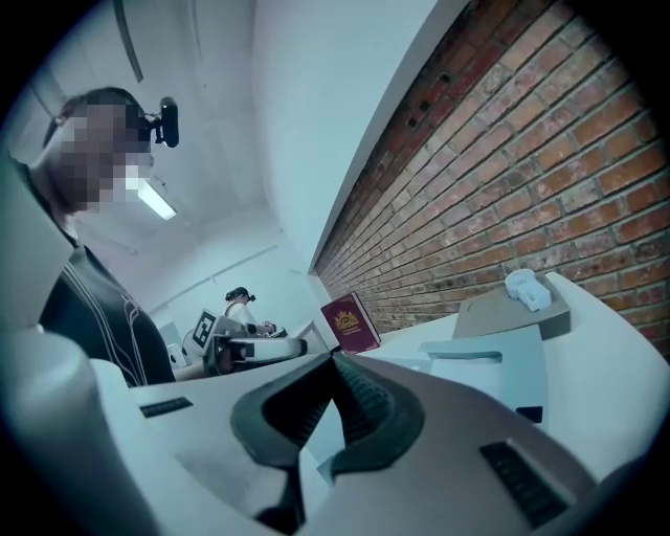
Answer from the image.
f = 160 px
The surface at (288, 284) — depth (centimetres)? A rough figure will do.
239 centimetres
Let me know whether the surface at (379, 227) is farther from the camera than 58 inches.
no
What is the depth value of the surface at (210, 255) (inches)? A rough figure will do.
85 inches
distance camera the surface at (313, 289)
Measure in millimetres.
2419 millimetres
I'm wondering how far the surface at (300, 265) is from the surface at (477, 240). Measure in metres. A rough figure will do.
2.33 metres
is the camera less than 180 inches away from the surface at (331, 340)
yes
